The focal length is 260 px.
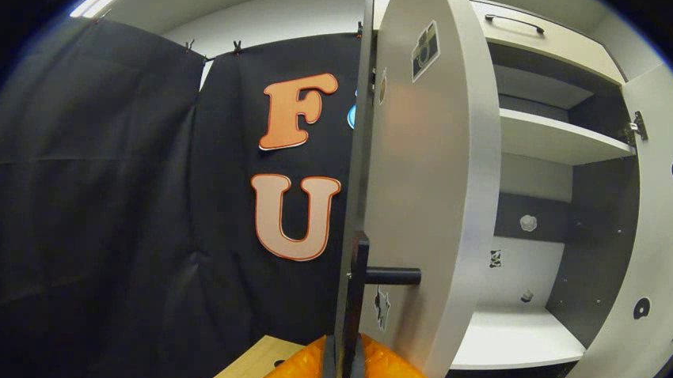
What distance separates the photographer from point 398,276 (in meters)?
0.103

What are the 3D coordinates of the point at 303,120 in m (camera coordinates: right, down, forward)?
(-0.092, -0.221, 0.688)

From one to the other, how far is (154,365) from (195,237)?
636 mm

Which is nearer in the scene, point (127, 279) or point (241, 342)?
point (127, 279)

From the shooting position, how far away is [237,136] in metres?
0.743

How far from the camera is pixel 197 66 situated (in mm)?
804

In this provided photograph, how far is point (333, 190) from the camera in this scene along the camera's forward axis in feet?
2.147

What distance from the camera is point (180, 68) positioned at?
0.759 metres

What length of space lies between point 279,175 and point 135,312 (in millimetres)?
752

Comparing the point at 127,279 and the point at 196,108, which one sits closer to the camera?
the point at 127,279

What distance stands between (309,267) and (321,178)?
284 mm

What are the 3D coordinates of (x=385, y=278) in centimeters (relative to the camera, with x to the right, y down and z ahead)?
(2.1, 4.4, 10.3)

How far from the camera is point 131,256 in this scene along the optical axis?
23.84 inches

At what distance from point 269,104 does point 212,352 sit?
1074 millimetres

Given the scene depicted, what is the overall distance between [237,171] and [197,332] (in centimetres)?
71.6

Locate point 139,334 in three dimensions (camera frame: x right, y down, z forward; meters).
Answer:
(-0.717, 0.549, 0.546)

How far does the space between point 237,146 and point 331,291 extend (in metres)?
0.570

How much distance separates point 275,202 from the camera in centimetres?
69.8

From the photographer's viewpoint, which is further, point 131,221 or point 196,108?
point 196,108

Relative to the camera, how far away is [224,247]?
75.0 centimetres

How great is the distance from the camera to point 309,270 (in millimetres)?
674
